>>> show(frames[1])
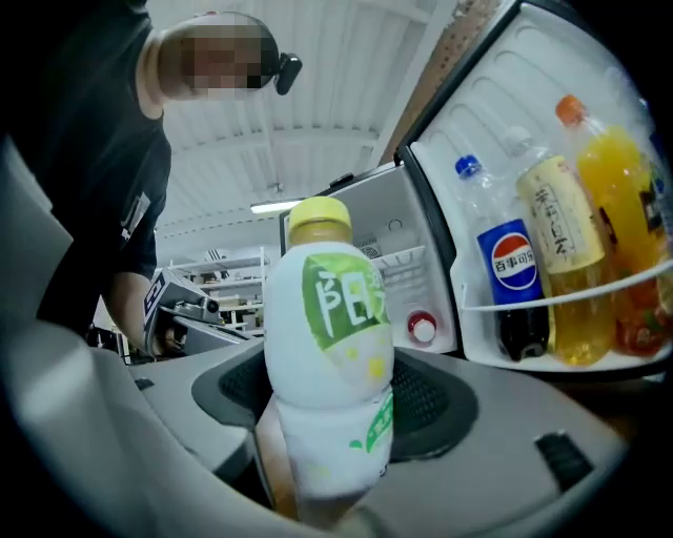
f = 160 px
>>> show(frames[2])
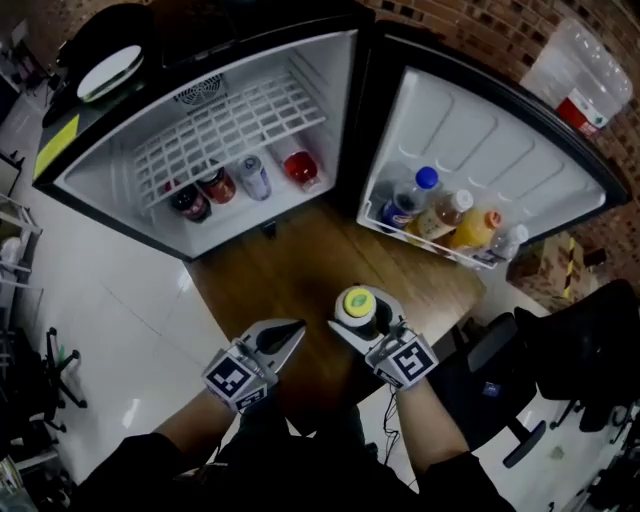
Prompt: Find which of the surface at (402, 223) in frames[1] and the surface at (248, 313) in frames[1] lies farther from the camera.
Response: surface at (248, 313) in frames[1]

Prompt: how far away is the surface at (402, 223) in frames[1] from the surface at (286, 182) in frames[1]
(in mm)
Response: 2611

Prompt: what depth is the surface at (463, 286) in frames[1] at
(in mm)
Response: 175

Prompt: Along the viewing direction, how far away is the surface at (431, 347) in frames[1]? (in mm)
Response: 275

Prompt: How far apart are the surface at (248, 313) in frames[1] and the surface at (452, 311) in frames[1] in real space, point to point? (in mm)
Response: 3208

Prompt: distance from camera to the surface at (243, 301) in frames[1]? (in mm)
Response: 2699

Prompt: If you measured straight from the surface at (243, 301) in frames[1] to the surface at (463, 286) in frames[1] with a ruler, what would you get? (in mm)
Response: 3207

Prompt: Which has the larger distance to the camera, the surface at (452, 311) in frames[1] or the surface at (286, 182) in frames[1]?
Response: surface at (286, 182) in frames[1]

